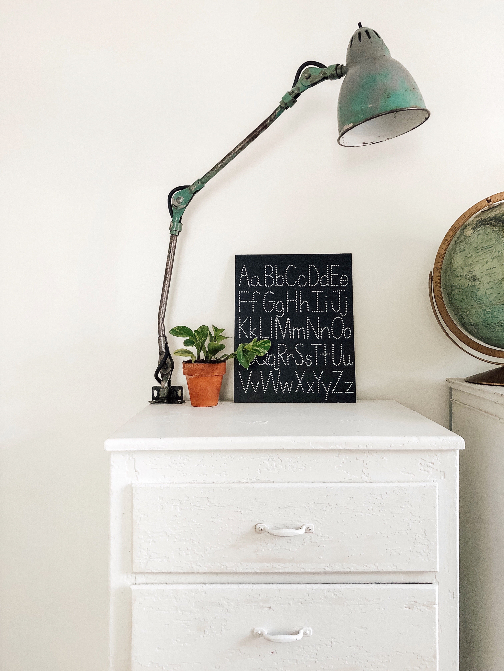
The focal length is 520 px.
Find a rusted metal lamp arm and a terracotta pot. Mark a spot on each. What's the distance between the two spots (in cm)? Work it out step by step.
Rusted metal lamp arm: pixel (187, 195), depth ≈ 104.4 cm
Terracotta pot: pixel (203, 382), depth ≈ 97.8 cm
Offset in the image plane ≈ 37.5 cm
Depth offset = 104.4 - 97.8 = 6.6 cm
Distance = √(offset in the image plane² + depth offset²) = √(37.5² + 6.6²) = 38.1 cm
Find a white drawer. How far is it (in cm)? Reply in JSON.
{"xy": [275, 507], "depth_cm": 75.5}
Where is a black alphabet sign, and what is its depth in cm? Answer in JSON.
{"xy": [296, 327], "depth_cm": 106.7}
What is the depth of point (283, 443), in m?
0.761
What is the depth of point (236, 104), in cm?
109.8
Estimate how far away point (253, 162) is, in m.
1.098
